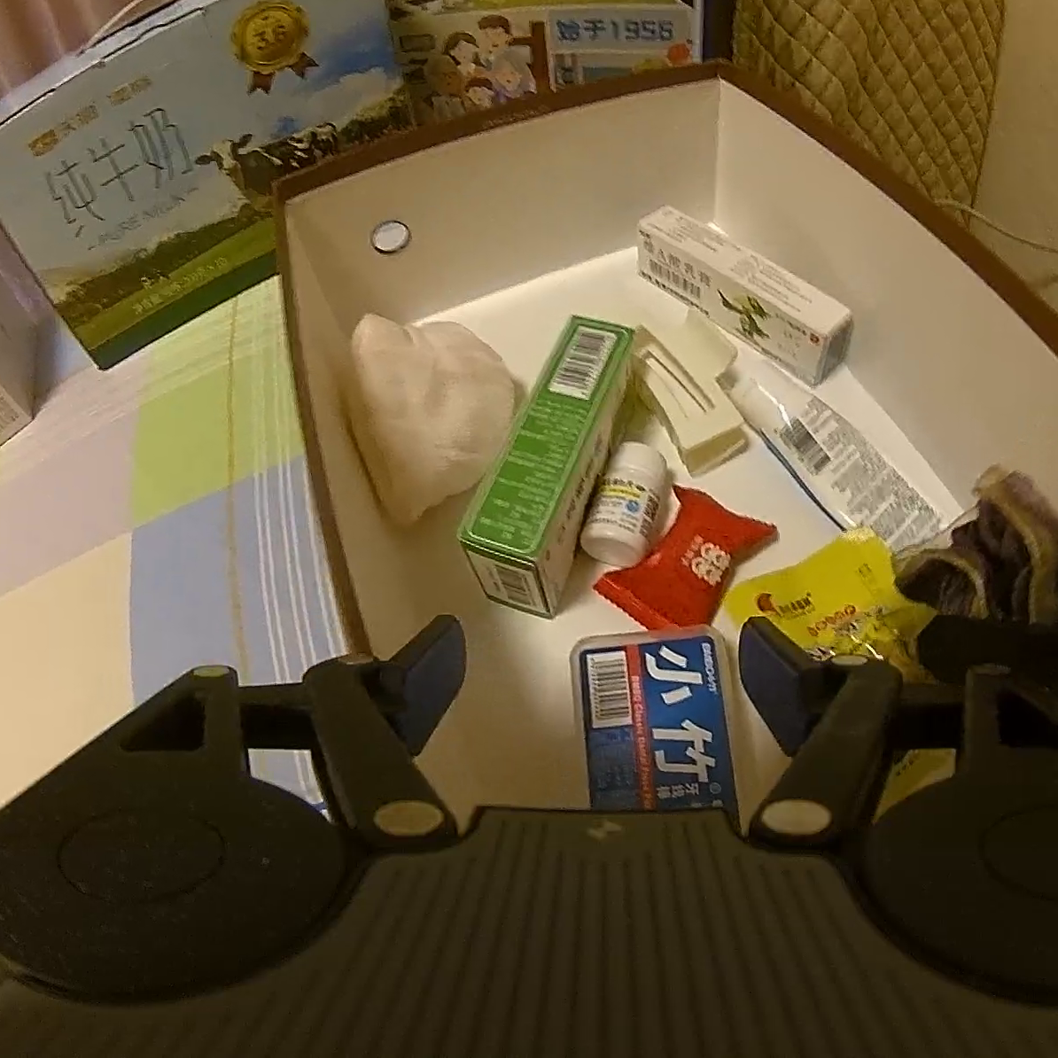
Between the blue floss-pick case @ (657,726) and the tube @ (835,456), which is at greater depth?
The tube.

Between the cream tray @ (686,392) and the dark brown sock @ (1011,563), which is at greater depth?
The cream tray.

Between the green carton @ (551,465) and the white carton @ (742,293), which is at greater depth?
The white carton.

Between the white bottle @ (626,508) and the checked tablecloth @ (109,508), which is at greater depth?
The checked tablecloth.

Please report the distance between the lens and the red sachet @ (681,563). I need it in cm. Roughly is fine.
About 26 cm.

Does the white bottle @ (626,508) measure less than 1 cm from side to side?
No.

